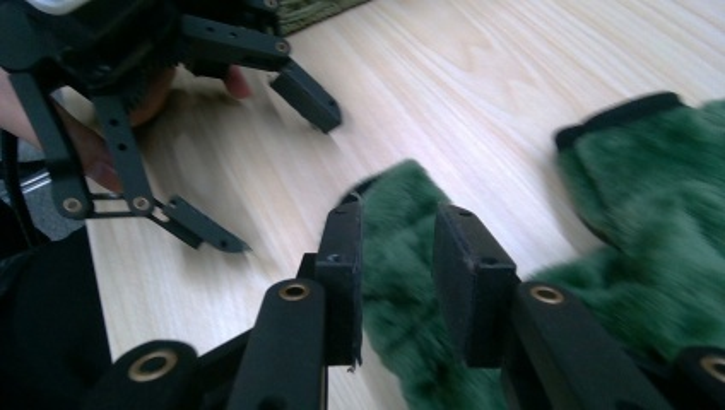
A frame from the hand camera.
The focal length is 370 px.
The depth gap between pixel <101, 152> and the farther pixel <460, 31> is 7.9 centimetres.
In camera coordinates, pixel <595, 178> has a depth of 15.3 centimetres.
Of the pair pixel <669, 322> and pixel <402, 154>, the one farther out is pixel <402, 154>.
The estimated depth of pixel <457, 386> from the camera is 13.1 centimetres.
The estimated distance from pixel <457, 386> to pixel <460, 31> is 21.0 centimetres.
In the real scene, pixel <402, 154> and pixel <101, 152> are separated by 14.1 centimetres, point to point.
The segment joining pixel <669, 322> and pixel <506, 40> has a length of 18.3 centimetres.
The camera sees pixel <506, 40> at a depth of 23.1 centimetres.
